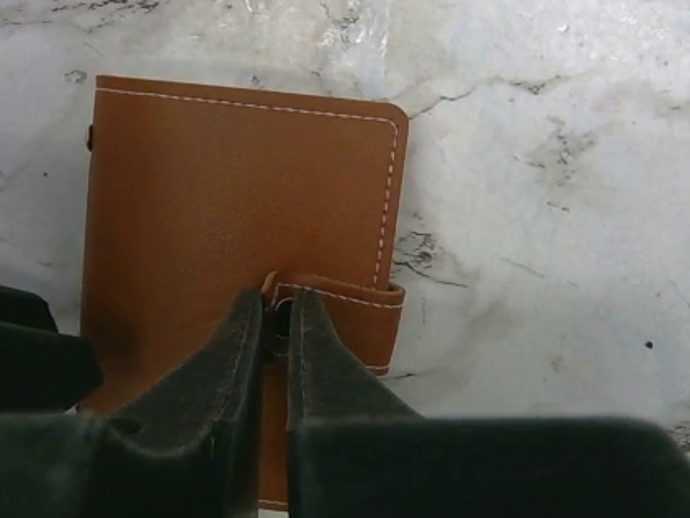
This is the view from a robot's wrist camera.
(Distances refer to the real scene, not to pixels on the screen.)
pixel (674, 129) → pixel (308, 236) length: 3.5 inches
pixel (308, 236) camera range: 6.1 inches
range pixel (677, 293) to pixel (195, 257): 4.7 inches
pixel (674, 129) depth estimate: 6.0 inches
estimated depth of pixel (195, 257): 6.2 inches
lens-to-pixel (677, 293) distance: 6.4 inches
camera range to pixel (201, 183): 6.0 inches
